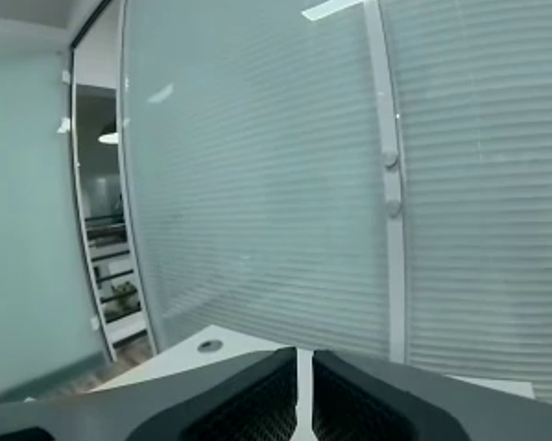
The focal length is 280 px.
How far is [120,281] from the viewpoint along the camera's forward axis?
7.574 feet

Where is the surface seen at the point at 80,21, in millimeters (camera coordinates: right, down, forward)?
(-1284, -1242, 1363)

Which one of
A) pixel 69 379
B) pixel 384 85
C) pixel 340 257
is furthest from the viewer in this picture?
pixel 69 379

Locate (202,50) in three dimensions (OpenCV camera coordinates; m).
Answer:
(-0.243, -0.533, 0.791)

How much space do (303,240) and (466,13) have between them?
2.020 feet

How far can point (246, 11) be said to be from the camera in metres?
0.68

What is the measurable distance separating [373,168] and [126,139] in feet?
3.45

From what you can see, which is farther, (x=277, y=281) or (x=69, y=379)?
(x=69, y=379)

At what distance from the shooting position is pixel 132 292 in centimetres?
238.1

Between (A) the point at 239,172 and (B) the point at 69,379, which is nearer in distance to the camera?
(A) the point at 239,172

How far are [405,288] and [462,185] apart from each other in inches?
9.26

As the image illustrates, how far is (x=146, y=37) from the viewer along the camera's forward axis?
96.0 cm

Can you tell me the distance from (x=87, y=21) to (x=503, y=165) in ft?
7.16

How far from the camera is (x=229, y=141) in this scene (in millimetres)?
776

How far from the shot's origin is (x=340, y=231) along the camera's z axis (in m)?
0.63

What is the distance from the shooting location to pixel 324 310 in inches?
27.04

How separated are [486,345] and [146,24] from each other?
152.0cm

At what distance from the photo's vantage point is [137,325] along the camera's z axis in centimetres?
228.5

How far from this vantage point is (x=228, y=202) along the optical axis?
0.81m

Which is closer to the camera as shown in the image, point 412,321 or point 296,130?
point 412,321

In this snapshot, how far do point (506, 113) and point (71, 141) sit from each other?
225.0 cm

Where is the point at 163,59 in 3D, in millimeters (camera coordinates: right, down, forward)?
(-424, -582, 909)

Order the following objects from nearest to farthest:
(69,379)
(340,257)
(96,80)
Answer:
(340,257), (69,379), (96,80)
